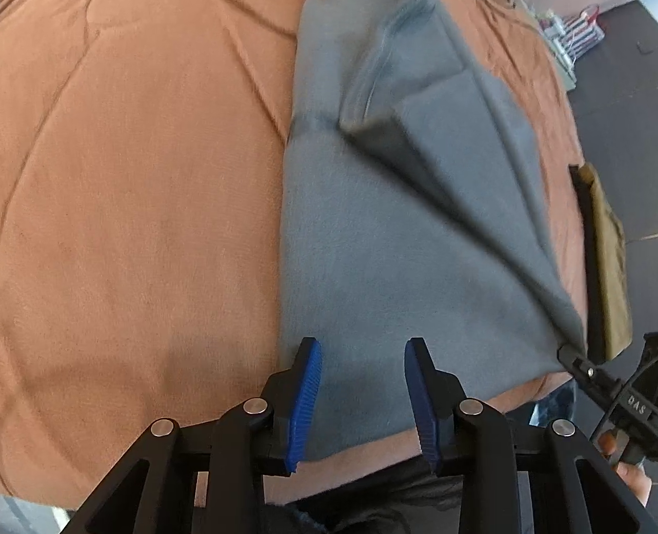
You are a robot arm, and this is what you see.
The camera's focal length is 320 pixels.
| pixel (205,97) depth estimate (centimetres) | 13.3 |
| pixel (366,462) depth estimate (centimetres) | 15.3 |
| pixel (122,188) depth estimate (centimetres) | 11.0 |
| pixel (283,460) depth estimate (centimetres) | 6.2 |
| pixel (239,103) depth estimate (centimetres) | 14.2 |
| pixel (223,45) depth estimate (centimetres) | 14.0 |
